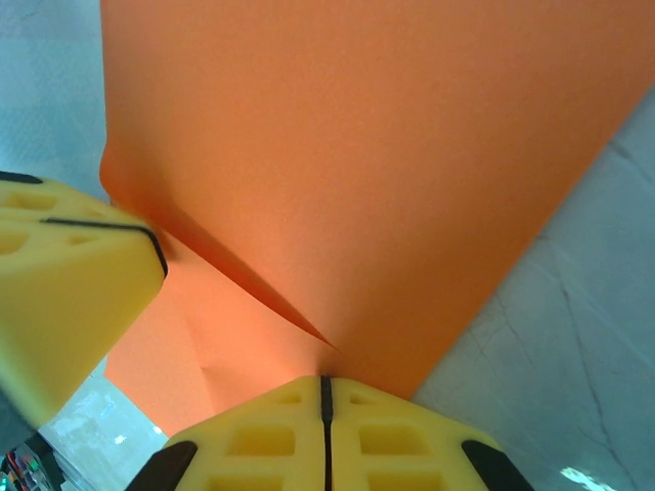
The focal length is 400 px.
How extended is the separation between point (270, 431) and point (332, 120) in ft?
0.178

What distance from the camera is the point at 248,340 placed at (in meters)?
0.103

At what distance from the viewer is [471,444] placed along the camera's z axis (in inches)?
2.43

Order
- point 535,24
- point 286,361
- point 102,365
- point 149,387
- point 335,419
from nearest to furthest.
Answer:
point 535,24
point 335,419
point 286,361
point 149,387
point 102,365

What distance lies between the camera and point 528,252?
0.056m

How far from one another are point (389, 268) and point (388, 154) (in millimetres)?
20

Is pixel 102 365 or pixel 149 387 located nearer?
pixel 149 387

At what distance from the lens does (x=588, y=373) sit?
0.192 ft

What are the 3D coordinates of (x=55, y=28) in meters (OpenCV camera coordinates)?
(-0.065, -0.053, 0.097)

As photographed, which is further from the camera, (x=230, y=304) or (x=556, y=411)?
(x=230, y=304)

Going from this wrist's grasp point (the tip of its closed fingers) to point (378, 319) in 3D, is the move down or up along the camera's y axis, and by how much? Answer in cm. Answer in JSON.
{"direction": "up", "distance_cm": 2.1}

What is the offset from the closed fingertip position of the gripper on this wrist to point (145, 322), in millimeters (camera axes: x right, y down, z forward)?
(-61, -10, 41)

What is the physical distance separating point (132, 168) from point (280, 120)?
52 mm

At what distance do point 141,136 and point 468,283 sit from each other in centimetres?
8.0

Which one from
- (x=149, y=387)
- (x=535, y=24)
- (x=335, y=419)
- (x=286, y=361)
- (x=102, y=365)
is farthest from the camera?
(x=102, y=365)

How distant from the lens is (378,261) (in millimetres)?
71

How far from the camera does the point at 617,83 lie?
0.044 meters

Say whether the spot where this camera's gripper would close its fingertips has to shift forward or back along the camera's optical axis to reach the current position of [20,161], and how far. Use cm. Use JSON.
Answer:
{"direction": "forward", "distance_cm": 4.6}

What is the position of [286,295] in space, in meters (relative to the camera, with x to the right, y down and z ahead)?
(-0.008, 0.011, 0.089)

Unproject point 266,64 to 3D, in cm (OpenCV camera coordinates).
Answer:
(-1.0, -3.1, 6.8)

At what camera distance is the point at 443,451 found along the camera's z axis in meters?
0.060

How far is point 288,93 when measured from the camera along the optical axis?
0.222 ft

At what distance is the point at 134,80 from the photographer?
0.089 meters

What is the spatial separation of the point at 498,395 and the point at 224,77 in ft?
0.246

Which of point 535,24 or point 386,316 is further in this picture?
point 386,316

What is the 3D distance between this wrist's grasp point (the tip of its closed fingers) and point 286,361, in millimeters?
14
